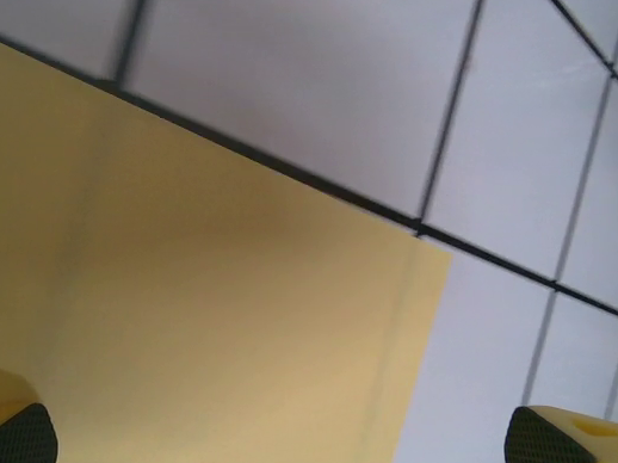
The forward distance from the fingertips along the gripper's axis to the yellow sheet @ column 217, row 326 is 2.5 cm.
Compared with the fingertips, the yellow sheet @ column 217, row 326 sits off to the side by 1.5 cm to the left.
